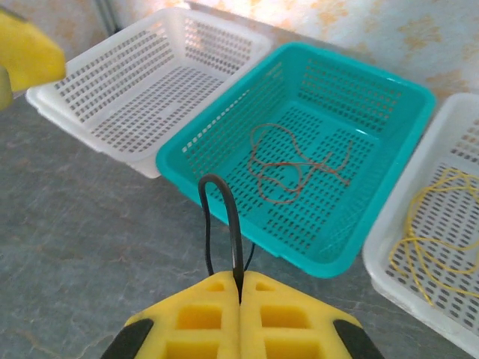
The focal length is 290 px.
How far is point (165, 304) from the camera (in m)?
0.070
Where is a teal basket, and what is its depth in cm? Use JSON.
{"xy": [217, 134], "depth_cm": 44.3}
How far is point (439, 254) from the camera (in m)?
0.390
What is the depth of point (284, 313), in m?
0.071
